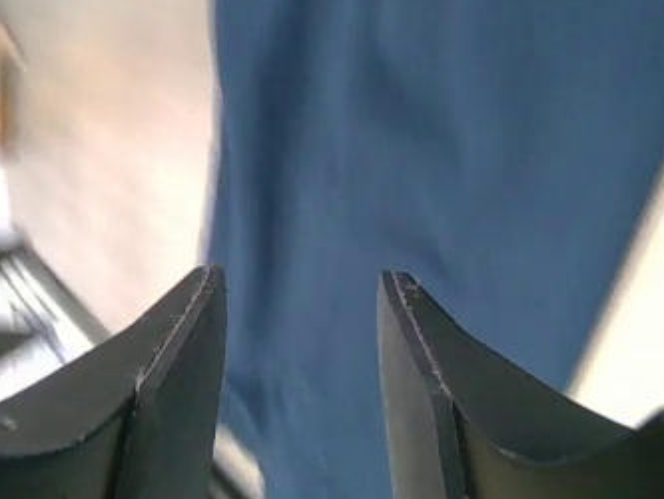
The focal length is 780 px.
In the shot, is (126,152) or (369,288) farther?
(126,152)

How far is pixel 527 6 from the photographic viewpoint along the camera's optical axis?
0.822ft

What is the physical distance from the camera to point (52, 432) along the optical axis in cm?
7.0

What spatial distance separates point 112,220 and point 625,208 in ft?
1.374

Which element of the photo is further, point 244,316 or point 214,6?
point 244,316

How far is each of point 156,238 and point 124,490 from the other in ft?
1.555

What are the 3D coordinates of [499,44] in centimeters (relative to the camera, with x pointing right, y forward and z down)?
(5.7, 26.5, -7.0)

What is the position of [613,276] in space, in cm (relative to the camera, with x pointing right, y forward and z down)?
(9.5, 26.7, 0.9)

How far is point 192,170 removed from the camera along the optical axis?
1.527 ft

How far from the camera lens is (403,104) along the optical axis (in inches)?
12.20

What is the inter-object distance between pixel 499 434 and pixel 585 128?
0.662 ft

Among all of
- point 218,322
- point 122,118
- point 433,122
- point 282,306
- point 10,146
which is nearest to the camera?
point 218,322

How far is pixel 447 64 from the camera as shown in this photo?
28.6 centimetres

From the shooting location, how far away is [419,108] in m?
0.304

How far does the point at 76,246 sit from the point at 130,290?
0.304ft

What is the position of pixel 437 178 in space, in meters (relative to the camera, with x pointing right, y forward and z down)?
(0.042, 0.310, -0.028)

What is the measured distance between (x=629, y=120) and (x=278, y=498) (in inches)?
12.51

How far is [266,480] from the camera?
1.547 feet

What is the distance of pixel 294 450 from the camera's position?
1.465 ft

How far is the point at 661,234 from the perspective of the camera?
0.815ft

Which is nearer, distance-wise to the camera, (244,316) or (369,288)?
(369,288)

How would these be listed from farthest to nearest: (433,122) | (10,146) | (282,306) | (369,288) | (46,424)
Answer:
1. (10,146)
2. (282,306)
3. (369,288)
4. (433,122)
5. (46,424)

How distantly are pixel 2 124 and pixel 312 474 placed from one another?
1.419 feet
